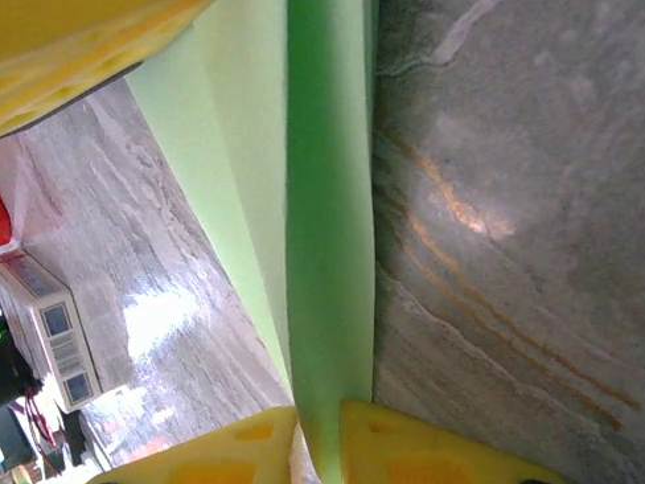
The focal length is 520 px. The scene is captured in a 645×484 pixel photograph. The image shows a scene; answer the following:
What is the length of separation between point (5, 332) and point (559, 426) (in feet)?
1.389

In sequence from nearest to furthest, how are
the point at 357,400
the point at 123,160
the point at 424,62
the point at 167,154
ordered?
1. the point at 424,62
2. the point at 357,400
3. the point at 167,154
4. the point at 123,160

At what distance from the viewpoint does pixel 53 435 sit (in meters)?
0.367

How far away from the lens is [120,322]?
7.43 inches

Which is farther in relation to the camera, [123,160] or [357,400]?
[123,160]

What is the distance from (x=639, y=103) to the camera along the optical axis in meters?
0.045

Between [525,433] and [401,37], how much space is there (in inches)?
2.06

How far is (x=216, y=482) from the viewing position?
72mm

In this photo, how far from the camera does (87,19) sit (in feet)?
0.174

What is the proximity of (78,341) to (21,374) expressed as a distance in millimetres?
189

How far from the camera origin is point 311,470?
0.378 feet

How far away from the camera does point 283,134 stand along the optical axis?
0.234 ft

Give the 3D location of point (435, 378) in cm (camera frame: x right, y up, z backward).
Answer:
(1.6, -2.0, -7.6)

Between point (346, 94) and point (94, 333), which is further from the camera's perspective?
point (94, 333)

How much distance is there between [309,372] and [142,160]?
2.89 inches

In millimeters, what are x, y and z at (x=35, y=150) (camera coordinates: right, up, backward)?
(-115, 37, -202)

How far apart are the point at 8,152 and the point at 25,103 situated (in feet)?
0.636

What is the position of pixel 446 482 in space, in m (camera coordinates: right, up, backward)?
(0.017, -0.033, -0.071)

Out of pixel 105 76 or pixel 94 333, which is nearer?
pixel 105 76

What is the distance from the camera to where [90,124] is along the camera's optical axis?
148 millimetres

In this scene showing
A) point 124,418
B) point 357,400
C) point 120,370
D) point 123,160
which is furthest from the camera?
point 124,418

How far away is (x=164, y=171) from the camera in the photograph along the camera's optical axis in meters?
0.121

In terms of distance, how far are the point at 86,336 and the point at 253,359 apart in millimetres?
155
